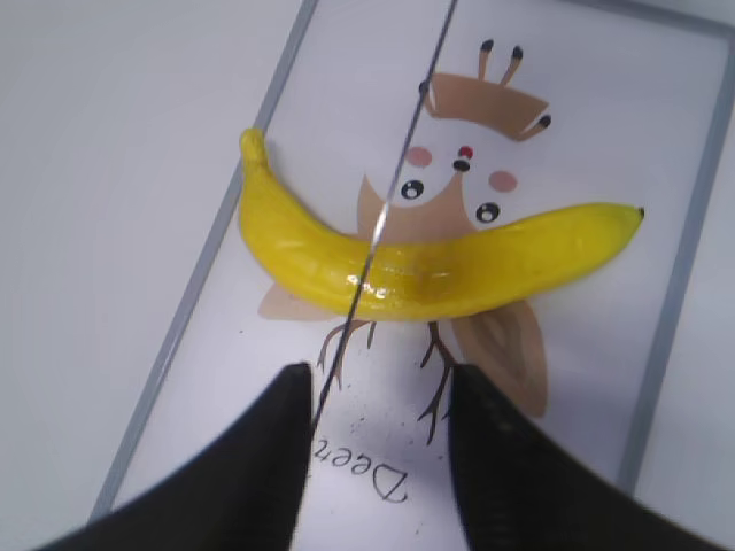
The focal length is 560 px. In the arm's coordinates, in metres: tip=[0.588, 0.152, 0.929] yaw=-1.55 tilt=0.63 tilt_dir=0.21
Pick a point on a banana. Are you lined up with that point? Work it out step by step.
Banana: at (471, 274)
Going straight down, the gripper lands at: (419, 410)
Gap right in the picture ≈ 0.025 m
Gap up in the picture ≈ 0.054 m
Picture right, in the arm's axes = (cos(yaw), sin(yaw)) = (cos(-1.55), sin(-1.55)) = (0.021, -1.000)
Picture up, in the arm's axes = (-sin(yaw), cos(yaw)) = (1.000, 0.021)
Move = gap right × picture right + gap up × picture up = 0.025 × (0.021, -1.000) + 0.054 × (1.000, 0.021) = (0.055, -0.024) m
Goal = tip + move = (0.588, 0.152) + (0.055, -0.024) = (0.643, 0.128) m
Distance to move = √(0.055² + (-0.024)²) = 0.060 m
Lined up (within 0.02 m)? 0.060 ≥ 0.02, so no
